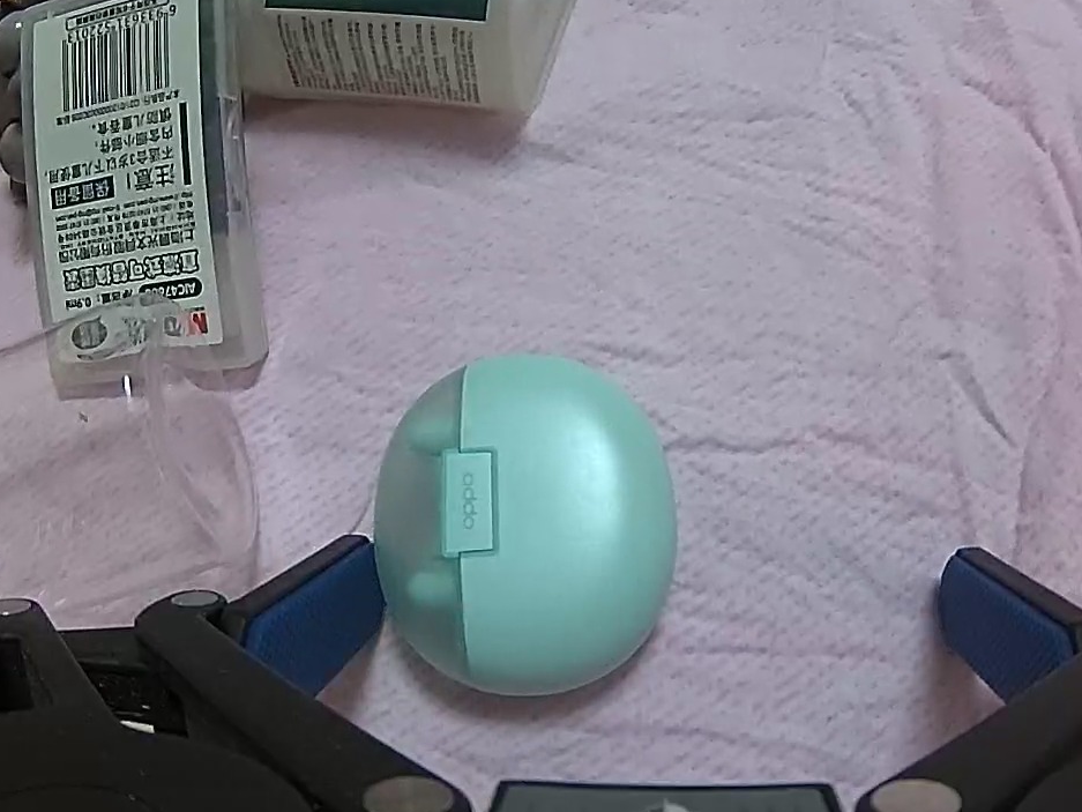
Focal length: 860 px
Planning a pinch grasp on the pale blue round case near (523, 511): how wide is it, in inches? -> 1.9 in
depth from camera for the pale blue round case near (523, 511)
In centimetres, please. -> 12.9 cm
